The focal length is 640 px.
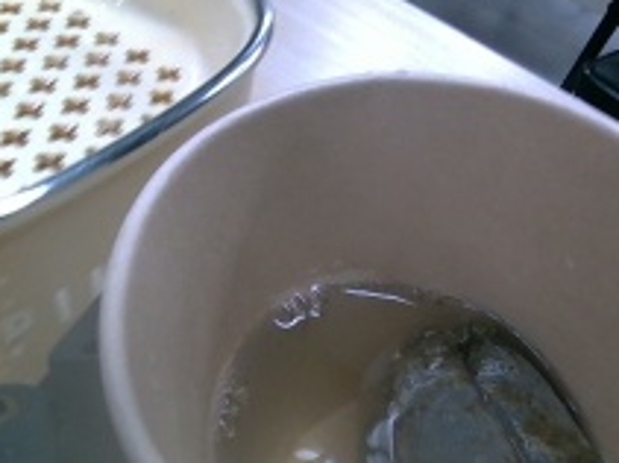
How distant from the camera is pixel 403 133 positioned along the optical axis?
0.104 metres

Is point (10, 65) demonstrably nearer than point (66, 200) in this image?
No

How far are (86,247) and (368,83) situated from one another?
72mm

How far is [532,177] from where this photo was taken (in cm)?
10.1

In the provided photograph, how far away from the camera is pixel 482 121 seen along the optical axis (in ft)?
0.324

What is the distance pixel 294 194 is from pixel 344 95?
0.020m

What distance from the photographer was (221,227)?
9.4cm

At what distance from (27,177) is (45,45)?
0.187 ft

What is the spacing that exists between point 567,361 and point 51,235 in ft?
0.327

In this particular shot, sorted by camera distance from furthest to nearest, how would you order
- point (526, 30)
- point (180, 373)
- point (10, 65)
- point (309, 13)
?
1. point (526, 30)
2. point (309, 13)
3. point (10, 65)
4. point (180, 373)

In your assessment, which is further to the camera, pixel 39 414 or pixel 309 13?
pixel 309 13

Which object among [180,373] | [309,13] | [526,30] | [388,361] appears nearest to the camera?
[180,373]

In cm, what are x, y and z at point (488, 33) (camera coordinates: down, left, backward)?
(-56.0, -50.8, -177.9)

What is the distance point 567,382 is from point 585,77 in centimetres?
90.5

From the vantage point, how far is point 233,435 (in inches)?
4.41

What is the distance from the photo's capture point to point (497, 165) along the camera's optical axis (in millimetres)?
104

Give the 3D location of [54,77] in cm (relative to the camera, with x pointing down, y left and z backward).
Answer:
(-4.3, 7.0, -18.0)

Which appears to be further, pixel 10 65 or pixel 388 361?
pixel 10 65

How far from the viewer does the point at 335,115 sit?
0.318ft

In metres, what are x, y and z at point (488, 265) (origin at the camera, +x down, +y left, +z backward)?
(0.007, -0.035, -0.123)

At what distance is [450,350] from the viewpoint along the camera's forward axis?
0.430ft

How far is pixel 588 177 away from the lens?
0.301 feet

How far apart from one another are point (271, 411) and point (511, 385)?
1.83 inches
